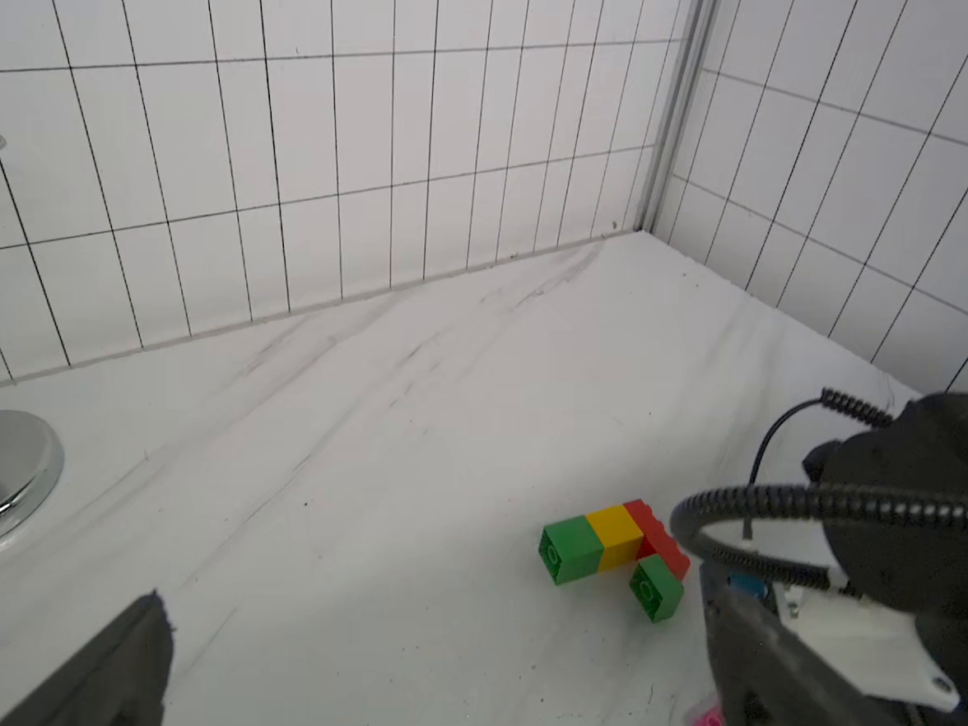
**Question:** To move the small green brick at (573, 549) onto the spot where the green cube at (655, 583) is, which way and how far in camera left/right, up/down and forward/back?
**Answer:** Right: 5.6 cm, down: 1.6 cm and back: 1.8 cm

**Question:** Is the measured width of the small green brick at (573, 549) below 7.9 cm? True or false?
**Answer:** True

